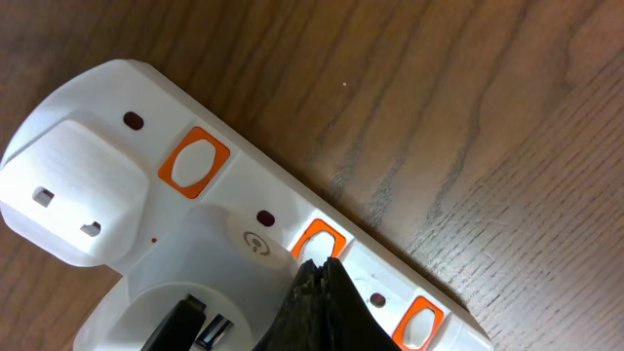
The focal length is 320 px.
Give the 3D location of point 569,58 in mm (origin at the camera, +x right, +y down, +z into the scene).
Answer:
(96, -42, 115)

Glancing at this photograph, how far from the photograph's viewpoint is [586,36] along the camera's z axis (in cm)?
11.3

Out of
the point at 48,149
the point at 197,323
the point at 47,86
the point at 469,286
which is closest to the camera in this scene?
the point at 197,323

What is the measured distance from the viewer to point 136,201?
10.6 centimetres

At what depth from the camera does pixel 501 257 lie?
0.457ft

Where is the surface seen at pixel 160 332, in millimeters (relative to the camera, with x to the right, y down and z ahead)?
(-34, 37, 72)

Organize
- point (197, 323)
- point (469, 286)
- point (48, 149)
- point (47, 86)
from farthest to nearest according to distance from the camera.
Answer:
1. point (469, 286)
2. point (47, 86)
3. point (48, 149)
4. point (197, 323)

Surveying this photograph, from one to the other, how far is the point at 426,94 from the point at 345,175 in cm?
4.5

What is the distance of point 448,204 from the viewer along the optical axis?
0.436 feet

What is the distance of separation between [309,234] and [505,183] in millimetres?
84

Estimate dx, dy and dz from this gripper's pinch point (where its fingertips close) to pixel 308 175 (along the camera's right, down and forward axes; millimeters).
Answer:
(0, -34, 36)

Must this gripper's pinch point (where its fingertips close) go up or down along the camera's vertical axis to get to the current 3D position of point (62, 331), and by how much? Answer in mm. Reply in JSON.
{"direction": "down", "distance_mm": 42}

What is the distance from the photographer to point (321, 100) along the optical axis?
0.404ft

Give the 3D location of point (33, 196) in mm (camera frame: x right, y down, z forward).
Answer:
(-91, 7, 104)

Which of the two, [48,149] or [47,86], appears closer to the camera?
[48,149]

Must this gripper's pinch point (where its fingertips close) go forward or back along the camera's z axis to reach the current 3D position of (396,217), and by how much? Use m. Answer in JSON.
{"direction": "forward", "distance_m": 0.040}

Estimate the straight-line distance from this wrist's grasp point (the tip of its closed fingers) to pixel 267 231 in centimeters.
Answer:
2.6

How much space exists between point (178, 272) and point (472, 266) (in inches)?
4.86

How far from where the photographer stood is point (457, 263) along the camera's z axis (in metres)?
0.14

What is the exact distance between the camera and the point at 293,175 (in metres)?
0.13

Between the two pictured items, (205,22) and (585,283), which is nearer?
(205,22)

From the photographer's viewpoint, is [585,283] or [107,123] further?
[585,283]

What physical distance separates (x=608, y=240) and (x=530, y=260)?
0.03 metres

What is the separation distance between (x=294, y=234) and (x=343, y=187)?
0.102 feet

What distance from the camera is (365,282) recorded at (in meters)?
0.12

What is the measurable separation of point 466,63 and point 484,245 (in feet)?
0.25

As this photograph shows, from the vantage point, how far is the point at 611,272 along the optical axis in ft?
0.46
